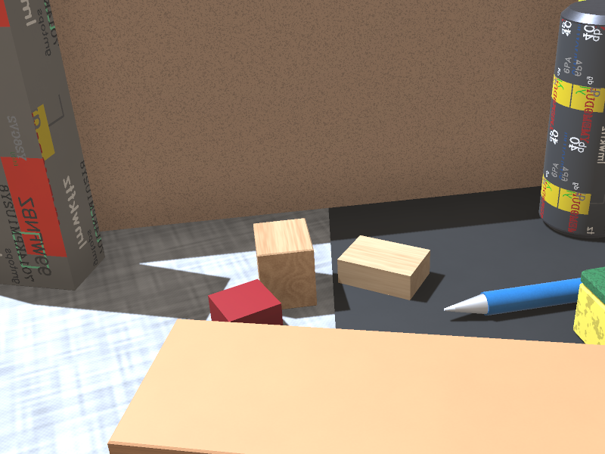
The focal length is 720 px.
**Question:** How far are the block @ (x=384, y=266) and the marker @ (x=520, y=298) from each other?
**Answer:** 7.3 cm

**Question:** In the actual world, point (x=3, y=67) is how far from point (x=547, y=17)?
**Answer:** 32.3 cm

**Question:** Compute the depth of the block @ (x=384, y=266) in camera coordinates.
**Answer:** 39.5 cm

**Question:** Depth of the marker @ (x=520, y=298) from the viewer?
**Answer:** 37.1 cm

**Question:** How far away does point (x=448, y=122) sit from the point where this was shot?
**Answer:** 47.7 cm

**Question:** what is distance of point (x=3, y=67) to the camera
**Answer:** 36.1 cm

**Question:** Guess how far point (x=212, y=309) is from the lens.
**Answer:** 37.1 cm

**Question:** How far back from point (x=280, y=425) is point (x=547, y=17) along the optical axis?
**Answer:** 17.0 cm

